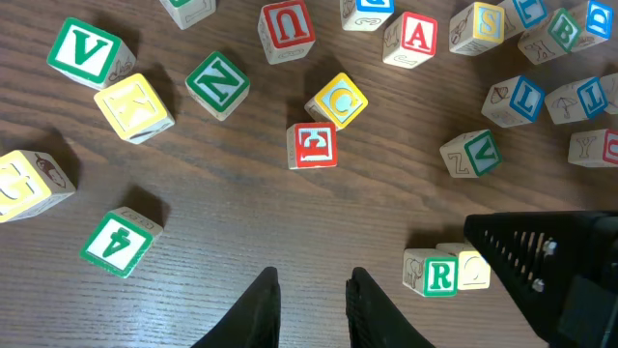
**Turning the image 90 degrees counterclockwise, in which half would the green block at (126, 235) land, top or bottom?**
Bottom.

**If the yellow cube at (338, 104) is handed over to where the pale yellow-faced cube at (136, 112) sits, which way does it travel in the image, left or right?**
Left.

**Looking at this photo, which side of the yellow cube at (338, 104) holds the green block at (126, 235), left or right?**
Left.

